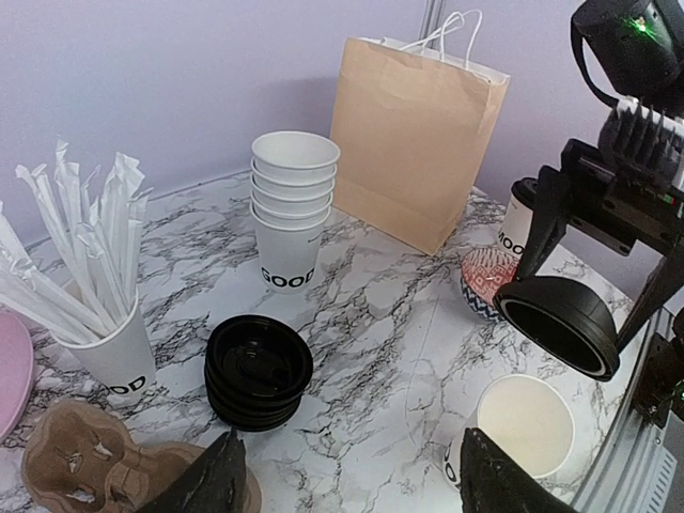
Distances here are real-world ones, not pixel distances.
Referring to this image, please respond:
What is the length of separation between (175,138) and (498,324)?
1.882 ft

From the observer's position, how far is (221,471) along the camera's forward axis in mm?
75

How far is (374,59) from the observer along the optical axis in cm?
41.9

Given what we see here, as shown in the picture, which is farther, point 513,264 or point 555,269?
point 555,269

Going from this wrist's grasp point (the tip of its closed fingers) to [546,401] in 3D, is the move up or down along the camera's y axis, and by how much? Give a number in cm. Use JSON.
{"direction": "down", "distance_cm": 5.8}

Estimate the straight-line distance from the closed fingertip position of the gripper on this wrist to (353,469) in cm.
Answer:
23.8

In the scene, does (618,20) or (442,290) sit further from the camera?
(442,290)

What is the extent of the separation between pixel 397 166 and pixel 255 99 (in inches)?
11.82

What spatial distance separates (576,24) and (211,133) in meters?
0.569

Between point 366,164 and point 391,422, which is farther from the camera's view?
point 366,164

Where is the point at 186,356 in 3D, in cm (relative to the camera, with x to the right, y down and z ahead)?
(-17.3, 9.9, 35.0)

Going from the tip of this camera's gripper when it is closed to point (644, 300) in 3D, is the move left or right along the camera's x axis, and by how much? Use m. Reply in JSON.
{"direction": "right", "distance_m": 0.158}

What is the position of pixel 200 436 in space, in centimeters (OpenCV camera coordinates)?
(-13.8, 16.0, 29.0)

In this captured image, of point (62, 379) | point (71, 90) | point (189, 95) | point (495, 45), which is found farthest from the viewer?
point (495, 45)

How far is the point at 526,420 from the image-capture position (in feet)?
0.826

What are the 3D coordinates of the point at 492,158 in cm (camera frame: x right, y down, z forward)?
(32.6, -23.9, 75.5)

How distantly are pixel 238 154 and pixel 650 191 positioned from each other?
636 millimetres

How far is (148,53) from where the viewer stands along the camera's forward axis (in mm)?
413

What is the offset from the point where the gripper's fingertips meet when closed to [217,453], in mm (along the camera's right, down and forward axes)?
(-34, -6, -15)

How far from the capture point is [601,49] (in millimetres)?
157

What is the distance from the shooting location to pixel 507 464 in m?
0.070

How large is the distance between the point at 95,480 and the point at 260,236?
11.86 inches

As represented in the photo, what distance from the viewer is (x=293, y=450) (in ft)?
0.974

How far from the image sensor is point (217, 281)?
1.425 ft

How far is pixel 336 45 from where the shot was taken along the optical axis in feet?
2.018

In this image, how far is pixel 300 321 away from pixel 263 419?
152 mm

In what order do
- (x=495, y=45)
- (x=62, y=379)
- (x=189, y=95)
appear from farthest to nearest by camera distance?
(x=495, y=45)
(x=189, y=95)
(x=62, y=379)
